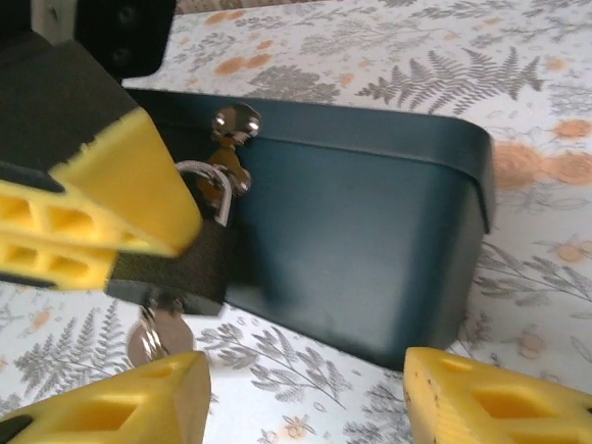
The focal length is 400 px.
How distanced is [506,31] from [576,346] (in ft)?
1.01

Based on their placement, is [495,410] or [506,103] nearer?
[495,410]

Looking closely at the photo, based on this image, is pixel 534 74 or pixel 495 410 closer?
pixel 495 410

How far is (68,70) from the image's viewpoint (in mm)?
106

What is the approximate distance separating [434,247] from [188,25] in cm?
67.5

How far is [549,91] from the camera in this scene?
1.002 ft

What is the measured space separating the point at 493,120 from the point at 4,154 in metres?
0.32

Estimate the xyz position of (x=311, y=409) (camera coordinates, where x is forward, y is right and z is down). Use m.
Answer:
(0.219, 0.009, 0.103)

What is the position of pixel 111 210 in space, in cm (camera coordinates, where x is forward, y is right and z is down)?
(9.5, -4.4, -0.3)

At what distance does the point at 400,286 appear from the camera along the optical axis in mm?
114

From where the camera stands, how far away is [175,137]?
0.16m

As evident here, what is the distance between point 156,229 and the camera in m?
0.11

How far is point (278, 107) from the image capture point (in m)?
0.14

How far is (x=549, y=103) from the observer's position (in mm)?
298

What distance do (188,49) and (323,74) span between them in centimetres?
26.9

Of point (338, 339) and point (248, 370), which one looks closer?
point (338, 339)

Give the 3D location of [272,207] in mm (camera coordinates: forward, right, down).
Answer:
(136, -8, -5)

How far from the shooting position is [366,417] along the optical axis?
0.21 metres

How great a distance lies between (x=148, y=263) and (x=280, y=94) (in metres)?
0.36

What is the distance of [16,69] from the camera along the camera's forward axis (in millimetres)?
98

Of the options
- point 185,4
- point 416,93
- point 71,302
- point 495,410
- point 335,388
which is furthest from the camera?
point 185,4

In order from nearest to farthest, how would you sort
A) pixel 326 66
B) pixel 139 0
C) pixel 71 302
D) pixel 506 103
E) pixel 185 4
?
pixel 139 0 → pixel 506 103 → pixel 71 302 → pixel 326 66 → pixel 185 4

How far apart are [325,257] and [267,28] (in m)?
0.51
